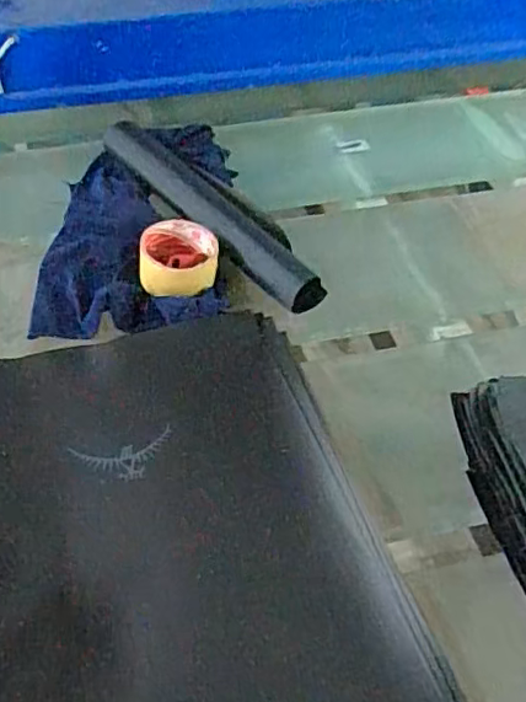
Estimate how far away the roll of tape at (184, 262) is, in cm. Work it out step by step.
Edges: (138, 258), (218, 258)
Physical span ≈ 8.5 cm
Span in the image = 218 - 138 = 80 px
Focal length ≈ 690 px
Depth = focal length × physical span / span in the image = 690 × 8.5 / 80 = 73.3 cm
